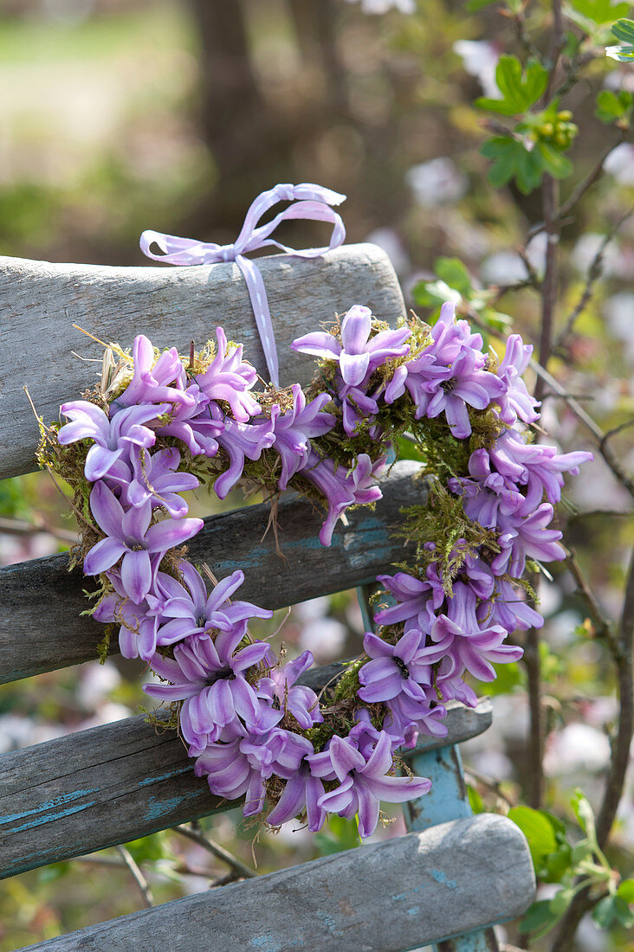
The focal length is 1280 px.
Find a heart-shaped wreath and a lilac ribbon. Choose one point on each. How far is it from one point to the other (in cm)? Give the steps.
Heart-shaped wreath: pixel (339, 472), depth ~ 46.0 cm
Lilac ribbon: pixel (253, 240), depth ~ 49.3 cm
Difference across the image ~ 9.5 cm
Depth difference = 49.3 - 46.0 = 3.3 cm
Total distance = sqrt(difference across the image**2 + depth difference**2) = sqrt(9.5**2 + 3.3**2) = 10.1 cm
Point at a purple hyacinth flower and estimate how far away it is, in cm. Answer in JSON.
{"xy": [210, 685], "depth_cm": 43.5}
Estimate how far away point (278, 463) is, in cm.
45.4
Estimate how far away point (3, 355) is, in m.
0.448
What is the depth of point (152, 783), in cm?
47.0
